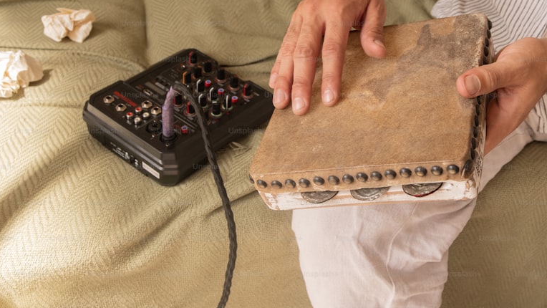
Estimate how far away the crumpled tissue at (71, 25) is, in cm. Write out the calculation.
Edge pixels: (40, 19), (94, 22)
Physical size ≈ 11.3 cm
Size in pixels = √((94 − 40)² + (22 − 19)²) = 54 px
Focal length ≈ 640 px
Distance from the camera = focal length × physical size ÷ size in pixels = 640 × 11.3 ÷ 54 = 133.9 cm
